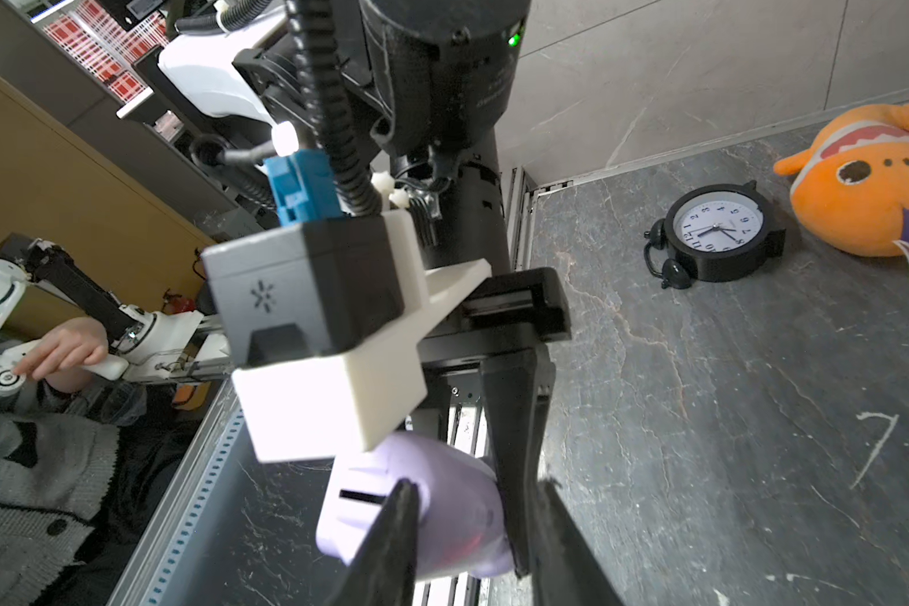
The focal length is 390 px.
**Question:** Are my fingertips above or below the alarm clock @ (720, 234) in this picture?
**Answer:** below

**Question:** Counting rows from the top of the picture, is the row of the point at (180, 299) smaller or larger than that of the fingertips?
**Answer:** smaller

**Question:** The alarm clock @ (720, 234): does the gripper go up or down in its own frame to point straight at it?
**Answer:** down

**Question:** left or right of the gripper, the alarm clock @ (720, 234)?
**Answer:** right

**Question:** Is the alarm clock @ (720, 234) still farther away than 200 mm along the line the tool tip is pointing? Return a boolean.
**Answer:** true

